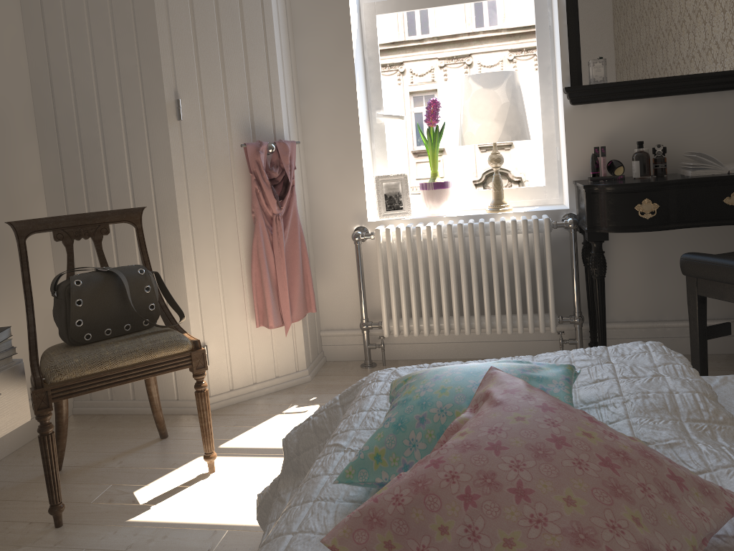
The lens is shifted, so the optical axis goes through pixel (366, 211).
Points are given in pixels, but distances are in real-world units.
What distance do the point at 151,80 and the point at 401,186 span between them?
4.14 ft

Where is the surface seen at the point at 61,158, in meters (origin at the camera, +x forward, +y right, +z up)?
(2.68, -1.30, 0.22)

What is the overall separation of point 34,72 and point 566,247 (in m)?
2.46

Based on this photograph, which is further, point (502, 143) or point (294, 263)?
point (502, 143)

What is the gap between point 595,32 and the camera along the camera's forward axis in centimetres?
281

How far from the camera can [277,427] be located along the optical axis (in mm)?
2443

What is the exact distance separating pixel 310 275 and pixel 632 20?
5.99 ft

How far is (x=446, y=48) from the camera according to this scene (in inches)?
126

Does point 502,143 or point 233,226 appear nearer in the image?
point 233,226

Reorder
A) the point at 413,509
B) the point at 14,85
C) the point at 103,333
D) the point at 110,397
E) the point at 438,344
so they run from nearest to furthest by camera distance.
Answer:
the point at 413,509
the point at 103,333
the point at 14,85
the point at 110,397
the point at 438,344

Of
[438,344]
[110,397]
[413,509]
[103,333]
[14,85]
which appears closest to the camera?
[413,509]

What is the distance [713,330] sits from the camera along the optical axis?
220cm

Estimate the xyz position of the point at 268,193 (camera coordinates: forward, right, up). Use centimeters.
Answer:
(272, -42, 8)

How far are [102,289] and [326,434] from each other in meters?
1.00

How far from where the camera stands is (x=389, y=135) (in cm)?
330

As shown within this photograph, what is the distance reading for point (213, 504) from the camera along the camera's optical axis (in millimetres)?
1922

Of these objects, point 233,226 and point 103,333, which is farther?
point 233,226

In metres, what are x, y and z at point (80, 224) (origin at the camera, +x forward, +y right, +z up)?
(2.34, -1.06, -0.05)

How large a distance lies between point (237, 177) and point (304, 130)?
0.53 metres

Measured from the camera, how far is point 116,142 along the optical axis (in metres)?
2.62

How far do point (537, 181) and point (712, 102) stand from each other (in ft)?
2.75

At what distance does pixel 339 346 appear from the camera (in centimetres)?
318

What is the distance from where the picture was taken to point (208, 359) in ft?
8.73
